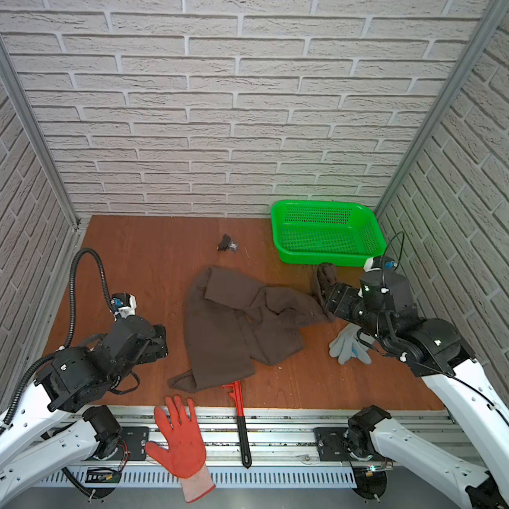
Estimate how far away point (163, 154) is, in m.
1.059
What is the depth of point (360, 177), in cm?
113.8
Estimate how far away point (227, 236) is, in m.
1.185
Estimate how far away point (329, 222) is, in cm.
123.6
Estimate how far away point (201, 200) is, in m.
1.212
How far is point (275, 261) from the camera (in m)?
1.132
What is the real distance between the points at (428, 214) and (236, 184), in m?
0.627
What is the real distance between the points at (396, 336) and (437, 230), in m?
0.636
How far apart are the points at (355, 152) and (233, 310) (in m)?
0.676
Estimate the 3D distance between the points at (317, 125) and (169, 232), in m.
0.636
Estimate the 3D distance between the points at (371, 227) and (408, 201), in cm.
14.4
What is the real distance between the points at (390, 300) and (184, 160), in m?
0.799
